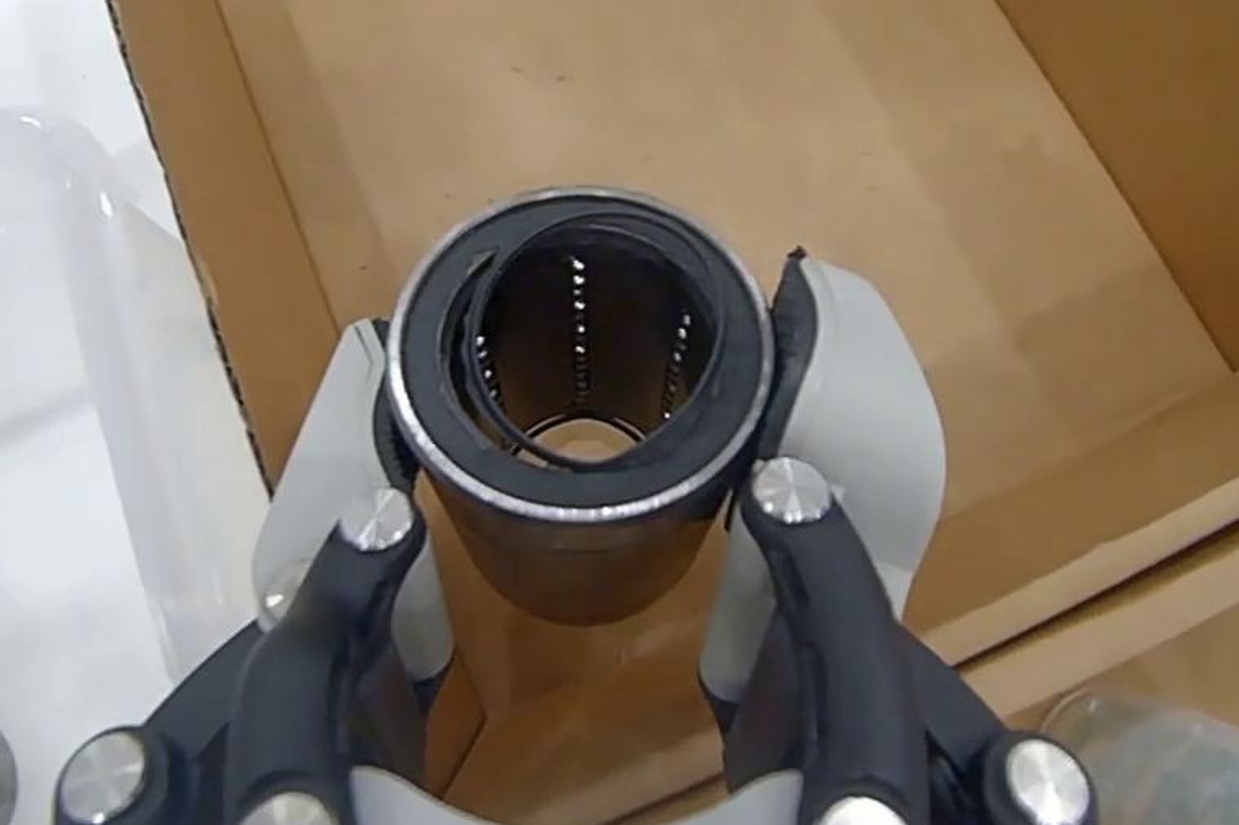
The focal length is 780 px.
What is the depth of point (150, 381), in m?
0.11
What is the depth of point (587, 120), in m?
0.21
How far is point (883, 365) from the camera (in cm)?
10.2
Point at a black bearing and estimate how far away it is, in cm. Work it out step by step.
Pixel: (574, 558)
Edge pixels: (435, 483), (763, 299)
Span in the image = √((763 - 435)² + (483 - 299)²) = 376 px
True span ≈ 5.1 cm
Distance from the camera = focal length × true span / span in the image = 780 × 5.1 / 376 = 10.6 cm
